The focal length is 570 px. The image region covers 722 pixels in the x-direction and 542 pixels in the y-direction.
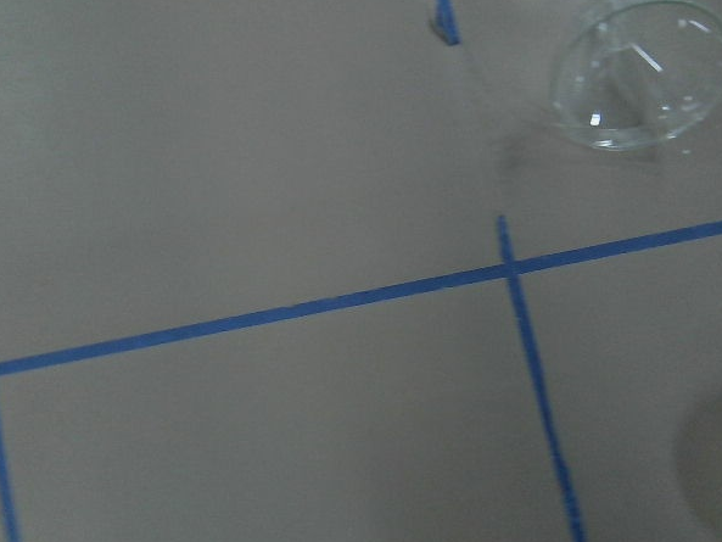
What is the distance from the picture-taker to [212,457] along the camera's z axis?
0.41m

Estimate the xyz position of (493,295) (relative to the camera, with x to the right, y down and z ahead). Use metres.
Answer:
(0.097, 0.018, 0.413)

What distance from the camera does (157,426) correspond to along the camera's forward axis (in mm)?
414

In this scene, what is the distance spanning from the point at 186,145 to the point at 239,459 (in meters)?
0.24

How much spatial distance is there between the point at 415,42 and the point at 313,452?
317mm

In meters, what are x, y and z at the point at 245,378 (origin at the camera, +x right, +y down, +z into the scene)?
(-0.085, 0.079, 0.415)

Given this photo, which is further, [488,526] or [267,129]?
[267,129]

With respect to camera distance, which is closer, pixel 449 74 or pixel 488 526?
pixel 488 526

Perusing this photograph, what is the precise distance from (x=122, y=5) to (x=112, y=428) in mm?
325

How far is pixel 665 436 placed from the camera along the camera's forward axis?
398 mm

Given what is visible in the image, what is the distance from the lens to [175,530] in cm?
40.6

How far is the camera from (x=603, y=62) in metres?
0.43

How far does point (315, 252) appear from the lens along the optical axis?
422mm

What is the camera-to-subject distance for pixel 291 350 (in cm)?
41.6

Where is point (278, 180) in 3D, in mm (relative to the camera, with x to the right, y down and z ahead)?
(-62, -68, 429)

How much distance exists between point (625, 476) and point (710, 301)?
0.14 meters

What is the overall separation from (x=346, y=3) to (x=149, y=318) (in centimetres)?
28.4

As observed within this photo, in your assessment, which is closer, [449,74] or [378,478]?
[378,478]

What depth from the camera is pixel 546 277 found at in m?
0.41

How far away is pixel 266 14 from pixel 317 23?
0.134ft

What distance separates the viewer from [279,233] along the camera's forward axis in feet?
1.39
